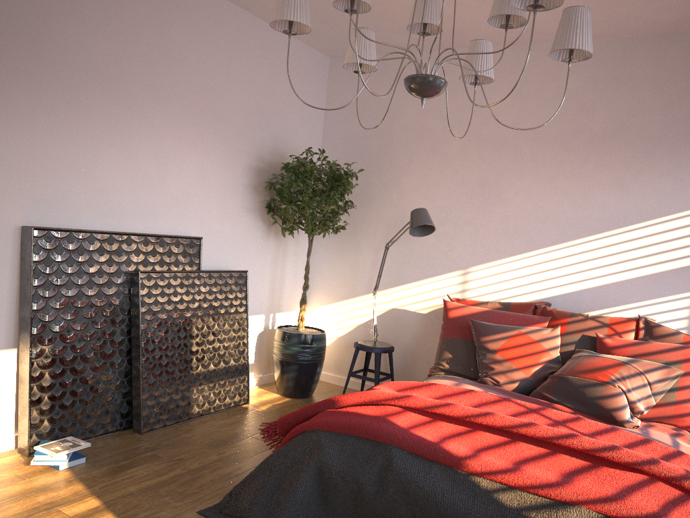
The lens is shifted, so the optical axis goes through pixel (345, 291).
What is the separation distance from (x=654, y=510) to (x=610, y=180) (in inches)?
106

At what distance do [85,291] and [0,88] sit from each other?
114 centimetres

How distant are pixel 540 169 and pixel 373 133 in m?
1.47

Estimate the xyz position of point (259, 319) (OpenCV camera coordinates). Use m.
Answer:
(-0.72, 0.23, 5.02)

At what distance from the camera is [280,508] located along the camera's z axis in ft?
8.72

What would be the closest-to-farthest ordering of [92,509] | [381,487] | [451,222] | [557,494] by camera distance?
1. [557,494]
2. [381,487]
3. [92,509]
4. [451,222]

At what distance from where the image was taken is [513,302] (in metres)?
4.39

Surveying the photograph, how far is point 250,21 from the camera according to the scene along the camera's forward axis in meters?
4.44

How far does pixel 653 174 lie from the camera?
13.3 feet

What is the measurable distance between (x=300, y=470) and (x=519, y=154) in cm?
300

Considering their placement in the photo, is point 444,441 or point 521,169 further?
point 521,169

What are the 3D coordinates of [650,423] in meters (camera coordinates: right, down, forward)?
(1.69, 0.73, 3.31)

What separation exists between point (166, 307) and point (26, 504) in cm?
148

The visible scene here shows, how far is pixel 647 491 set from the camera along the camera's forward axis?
7.44ft

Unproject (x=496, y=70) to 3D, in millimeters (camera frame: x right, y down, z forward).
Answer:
(1168, -1699, 4585)

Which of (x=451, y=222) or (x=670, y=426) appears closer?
(x=670, y=426)

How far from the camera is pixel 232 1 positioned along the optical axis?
4217 mm

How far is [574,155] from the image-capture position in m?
4.32

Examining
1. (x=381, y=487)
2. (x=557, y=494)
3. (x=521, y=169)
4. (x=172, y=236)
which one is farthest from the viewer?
(x=521, y=169)

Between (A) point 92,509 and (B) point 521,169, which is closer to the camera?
(A) point 92,509

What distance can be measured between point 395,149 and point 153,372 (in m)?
2.69

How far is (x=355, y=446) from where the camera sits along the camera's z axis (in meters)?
2.72

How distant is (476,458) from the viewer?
249 cm
